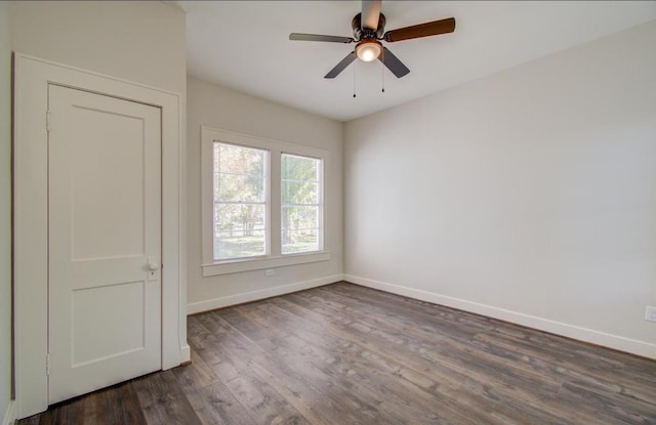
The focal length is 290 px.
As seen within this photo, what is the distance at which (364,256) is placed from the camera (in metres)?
5.05

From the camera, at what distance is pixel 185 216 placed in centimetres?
246

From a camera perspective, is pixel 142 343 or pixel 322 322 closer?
pixel 142 343

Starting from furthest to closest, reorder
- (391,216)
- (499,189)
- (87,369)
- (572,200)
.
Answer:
(391,216) > (499,189) > (572,200) > (87,369)

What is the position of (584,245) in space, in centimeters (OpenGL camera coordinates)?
(256, -33, -288)

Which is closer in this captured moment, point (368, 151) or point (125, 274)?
point (125, 274)

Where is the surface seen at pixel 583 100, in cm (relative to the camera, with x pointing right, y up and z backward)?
(256, 112, -289)

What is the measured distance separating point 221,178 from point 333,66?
203 cm

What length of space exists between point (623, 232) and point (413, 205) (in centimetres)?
222

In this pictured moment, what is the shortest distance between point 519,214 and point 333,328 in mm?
2475

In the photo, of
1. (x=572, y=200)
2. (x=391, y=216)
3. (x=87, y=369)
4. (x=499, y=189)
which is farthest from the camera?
(x=391, y=216)

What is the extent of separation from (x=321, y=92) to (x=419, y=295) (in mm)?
3220

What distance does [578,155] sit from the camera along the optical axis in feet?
9.57

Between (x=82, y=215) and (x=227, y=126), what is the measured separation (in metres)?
2.26

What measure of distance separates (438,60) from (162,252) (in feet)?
10.9

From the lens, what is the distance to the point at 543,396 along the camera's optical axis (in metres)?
2.02

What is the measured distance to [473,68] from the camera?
10.9 ft

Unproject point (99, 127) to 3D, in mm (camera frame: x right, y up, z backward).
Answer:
(-1632, 609, -2070)

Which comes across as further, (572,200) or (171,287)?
(572,200)

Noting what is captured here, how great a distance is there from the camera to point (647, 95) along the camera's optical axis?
8.45 ft

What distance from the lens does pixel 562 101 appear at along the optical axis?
3020 millimetres

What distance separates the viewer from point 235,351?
105 inches

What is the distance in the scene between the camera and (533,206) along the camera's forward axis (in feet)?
10.5
